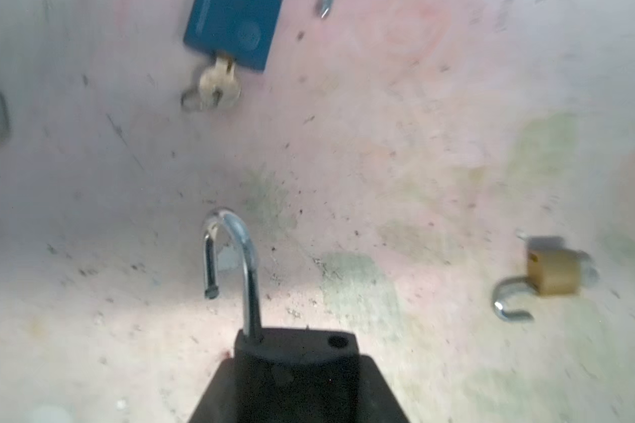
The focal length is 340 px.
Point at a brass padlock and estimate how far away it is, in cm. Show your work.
Position in the image: (563, 272)
Endpoints: (491, 299), (575, 251)
Size in the image = sqrt((575 - 491)**2 + (299 - 251)**2) = 97 px
True size ~ 4.5 cm
Distance = focal length * true size / size in the image = 340 * 4.5 / 97 = 15.8 cm
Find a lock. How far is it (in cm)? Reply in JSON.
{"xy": [234, 14], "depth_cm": 15.0}
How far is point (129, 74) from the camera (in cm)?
15.8
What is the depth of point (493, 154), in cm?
17.3
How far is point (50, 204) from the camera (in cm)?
15.2
